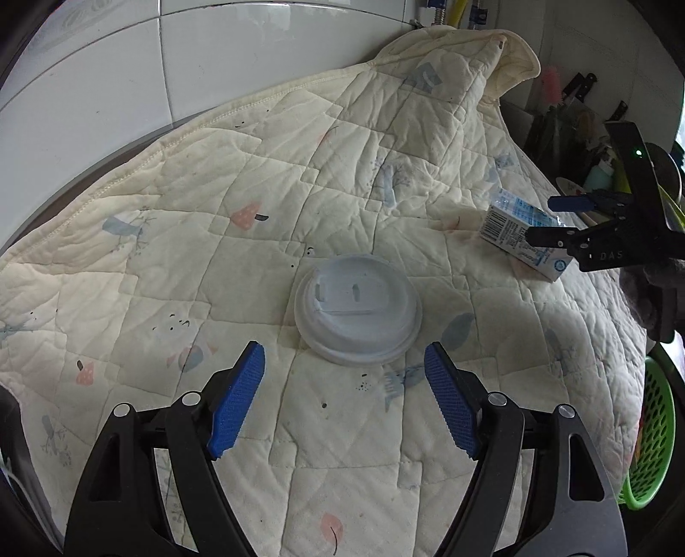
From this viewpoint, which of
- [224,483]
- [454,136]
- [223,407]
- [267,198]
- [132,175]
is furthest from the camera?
[454,136]

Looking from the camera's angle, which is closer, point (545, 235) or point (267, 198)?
point (545, 235)

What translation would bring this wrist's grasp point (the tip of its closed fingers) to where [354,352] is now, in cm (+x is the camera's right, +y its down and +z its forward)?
(0.7, 1.4, 3.4)

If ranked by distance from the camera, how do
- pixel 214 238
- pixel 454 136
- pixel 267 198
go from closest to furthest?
pixel 214 238 → pixel 267 198 → pixel 454 136

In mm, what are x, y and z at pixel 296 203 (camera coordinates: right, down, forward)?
(-46, -69, 241)

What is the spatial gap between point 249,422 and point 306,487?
0.05 m

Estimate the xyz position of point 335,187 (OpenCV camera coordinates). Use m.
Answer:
(-0.010, -0.090, 0.258)

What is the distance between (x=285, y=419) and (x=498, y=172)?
404 millimetres

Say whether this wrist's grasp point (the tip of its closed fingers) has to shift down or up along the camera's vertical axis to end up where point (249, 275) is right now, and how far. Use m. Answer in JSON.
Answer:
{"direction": "up", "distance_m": 0.036}

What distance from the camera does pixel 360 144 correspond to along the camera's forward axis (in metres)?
0.26

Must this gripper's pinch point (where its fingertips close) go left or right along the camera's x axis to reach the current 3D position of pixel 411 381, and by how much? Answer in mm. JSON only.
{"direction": "right", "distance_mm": 44}

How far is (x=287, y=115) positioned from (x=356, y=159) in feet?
0.29

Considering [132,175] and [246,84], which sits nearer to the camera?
[132,175]

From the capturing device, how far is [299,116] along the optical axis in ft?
0.73

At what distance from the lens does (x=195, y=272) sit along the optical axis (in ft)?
0.64

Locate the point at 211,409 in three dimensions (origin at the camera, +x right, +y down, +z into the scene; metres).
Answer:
(-0.041, 0.041, 0.067)

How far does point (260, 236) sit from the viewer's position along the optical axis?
0.22 metres

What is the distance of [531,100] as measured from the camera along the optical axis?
0.40 metres

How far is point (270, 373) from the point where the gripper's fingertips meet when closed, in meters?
0.06

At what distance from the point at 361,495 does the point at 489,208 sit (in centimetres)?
26.5

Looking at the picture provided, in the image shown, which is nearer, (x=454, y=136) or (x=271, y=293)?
(x=271, y=293)

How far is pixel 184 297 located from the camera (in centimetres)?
18.5

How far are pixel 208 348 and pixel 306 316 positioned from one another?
74mm

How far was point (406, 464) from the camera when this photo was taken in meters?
0.12

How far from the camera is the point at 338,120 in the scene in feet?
0.82

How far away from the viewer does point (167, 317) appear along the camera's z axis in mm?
172

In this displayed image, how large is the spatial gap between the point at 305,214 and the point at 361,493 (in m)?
0.23
